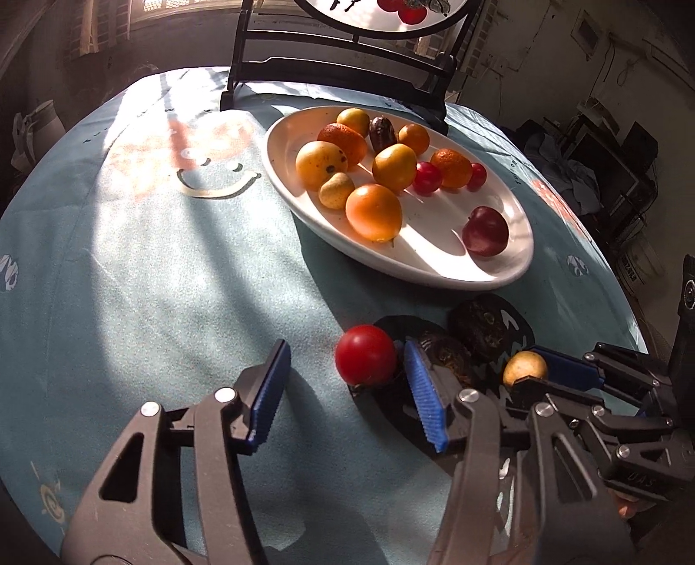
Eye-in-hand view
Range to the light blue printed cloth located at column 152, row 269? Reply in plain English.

The light blue printed cloth located at column 152, row 269 sits about 12.7 cm away.

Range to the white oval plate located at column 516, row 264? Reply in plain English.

The white oval plate located at column 516, row 264 sits about 17.9 cm away.

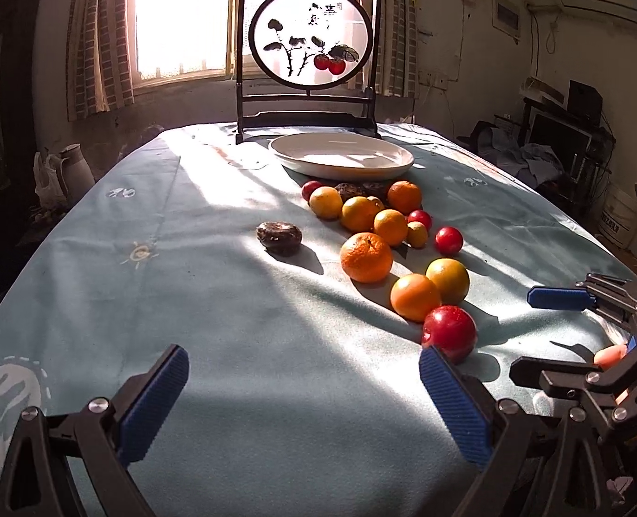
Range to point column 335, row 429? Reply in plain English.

Point column 335, row 429 sits about 12.8 cm away.

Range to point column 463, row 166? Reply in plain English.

Point column 463, row 166 sits about 54.5 cm away.

